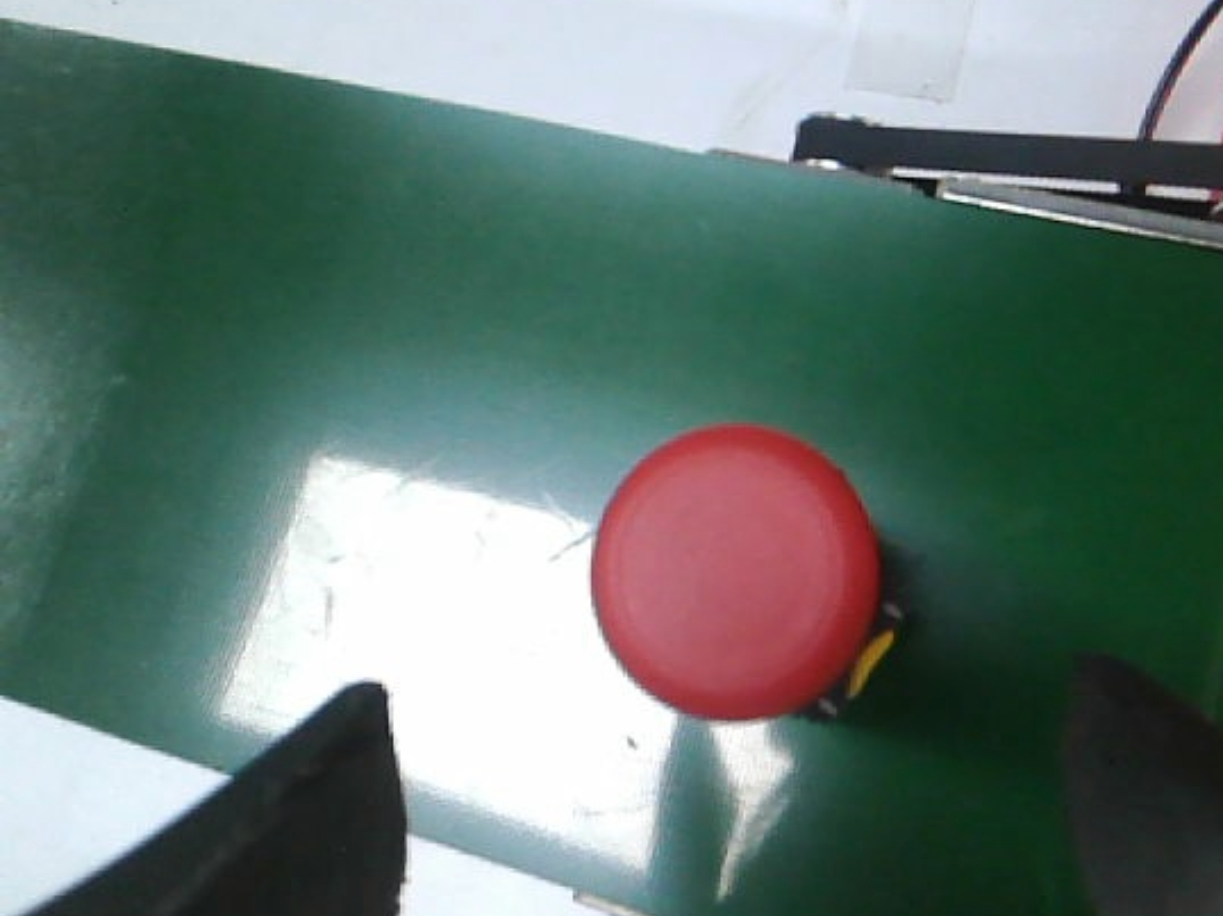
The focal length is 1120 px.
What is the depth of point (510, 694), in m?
0.220
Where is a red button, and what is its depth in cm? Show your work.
Pixel: (735, 562)
Endpoints: (735, 426), (735, 717)
Size in the image = 717 - 426 = 291 px
Physical size ≈ 3.3 cm
Distance from the camera = focal length · physical size / size in the image = 1120 · 3.3 / 291 = 12.7 cm
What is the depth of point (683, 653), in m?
0.126
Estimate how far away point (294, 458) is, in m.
0.237
